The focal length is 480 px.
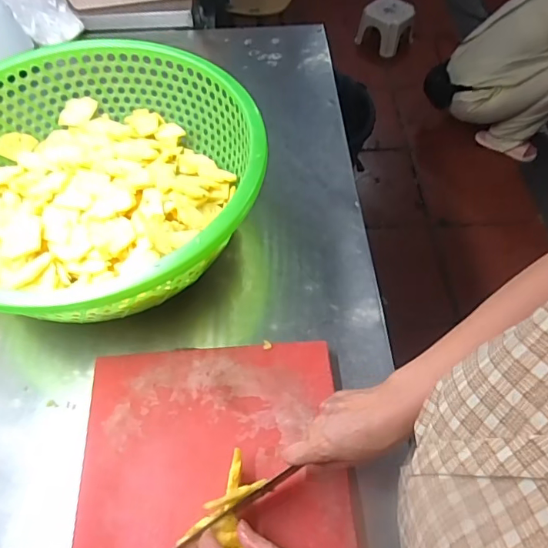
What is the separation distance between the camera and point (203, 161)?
0.752 m

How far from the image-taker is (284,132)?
877mm

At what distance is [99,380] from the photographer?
22.75 inches

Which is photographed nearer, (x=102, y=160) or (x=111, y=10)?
(x=102, y=160)

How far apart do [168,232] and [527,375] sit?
425mm

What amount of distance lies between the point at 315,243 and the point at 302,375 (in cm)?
23.3

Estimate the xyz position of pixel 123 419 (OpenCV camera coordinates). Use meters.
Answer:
(-0.177, 0.172, 0.552)

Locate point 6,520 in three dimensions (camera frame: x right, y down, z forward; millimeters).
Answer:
(-295, 273, 509)

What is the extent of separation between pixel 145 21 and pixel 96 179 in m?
0.567

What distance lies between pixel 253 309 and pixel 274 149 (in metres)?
0.322

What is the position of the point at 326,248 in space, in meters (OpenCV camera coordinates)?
(0.080, -0.037, 0.738)

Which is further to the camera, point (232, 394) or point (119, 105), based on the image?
point (119, 105)

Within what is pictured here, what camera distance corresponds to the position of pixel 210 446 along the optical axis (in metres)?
0.537

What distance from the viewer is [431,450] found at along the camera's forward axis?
328 millimetres

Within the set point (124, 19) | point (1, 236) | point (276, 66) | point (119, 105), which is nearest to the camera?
point (1, 236)

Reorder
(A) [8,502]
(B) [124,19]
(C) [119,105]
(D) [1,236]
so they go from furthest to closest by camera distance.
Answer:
(B) [124,19], (C) [119,105], (D) [1,236], (A) [8,502]

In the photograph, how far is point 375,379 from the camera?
2.009ft

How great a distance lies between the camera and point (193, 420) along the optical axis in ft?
1.808

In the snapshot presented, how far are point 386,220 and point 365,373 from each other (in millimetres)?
1215

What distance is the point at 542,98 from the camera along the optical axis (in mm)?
1750

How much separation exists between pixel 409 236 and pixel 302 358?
1226 mm

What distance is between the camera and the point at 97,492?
0.511 metres

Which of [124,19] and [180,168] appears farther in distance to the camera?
[124,19]
